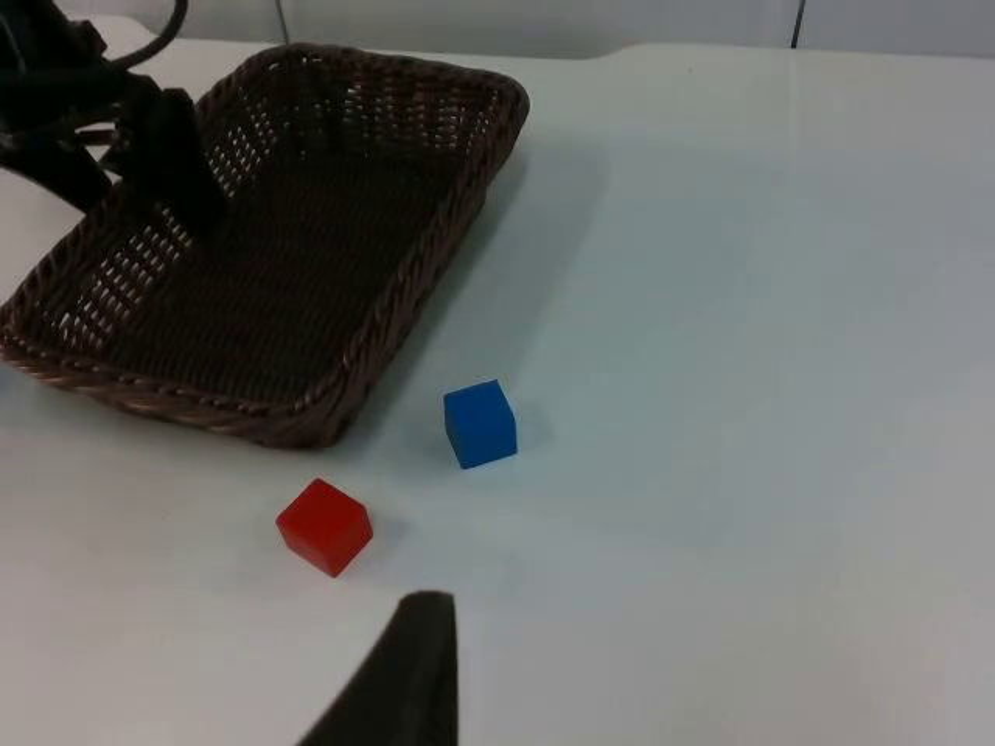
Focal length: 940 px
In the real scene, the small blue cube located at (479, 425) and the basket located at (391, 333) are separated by 3 inches, point to point.
